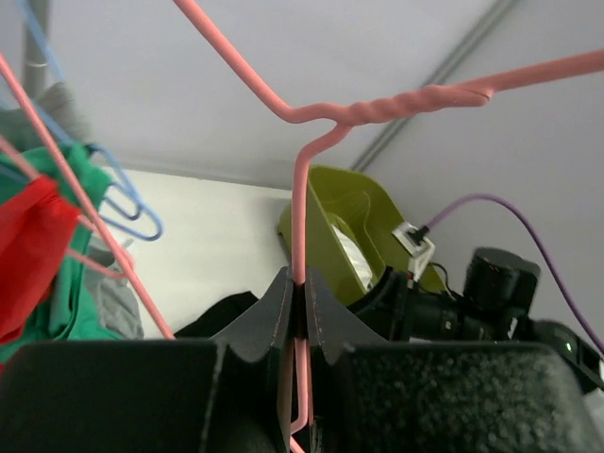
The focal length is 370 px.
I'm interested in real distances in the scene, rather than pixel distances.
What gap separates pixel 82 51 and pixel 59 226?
455 millimetres

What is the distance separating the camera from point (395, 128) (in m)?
1.001

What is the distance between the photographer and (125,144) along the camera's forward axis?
2.386 ft

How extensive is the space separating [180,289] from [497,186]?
0.687 metres

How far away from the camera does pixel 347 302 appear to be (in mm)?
681

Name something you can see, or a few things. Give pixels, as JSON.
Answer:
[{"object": "pink hanger", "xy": [377, 108]}]

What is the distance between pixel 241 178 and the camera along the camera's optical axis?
946 mm

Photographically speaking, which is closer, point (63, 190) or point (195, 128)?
point (63, 190)

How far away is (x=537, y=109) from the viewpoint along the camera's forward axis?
74.8 centimetres

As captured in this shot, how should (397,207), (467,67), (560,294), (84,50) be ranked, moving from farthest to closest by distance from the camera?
1. (397,207)
2. (467,67)
3. (560,294)
4. (84,50)

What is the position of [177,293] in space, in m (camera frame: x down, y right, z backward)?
(0.103, -0.215, -0.630)

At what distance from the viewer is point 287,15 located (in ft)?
2.117

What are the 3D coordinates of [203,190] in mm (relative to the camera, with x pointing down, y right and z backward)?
(-93, -222, -814)

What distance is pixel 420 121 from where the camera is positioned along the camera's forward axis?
3.146ft

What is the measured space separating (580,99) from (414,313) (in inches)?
23.97

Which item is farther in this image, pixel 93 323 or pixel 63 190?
pixel 93 323

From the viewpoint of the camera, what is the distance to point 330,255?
713 mm

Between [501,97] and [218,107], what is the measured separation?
2.000 feet
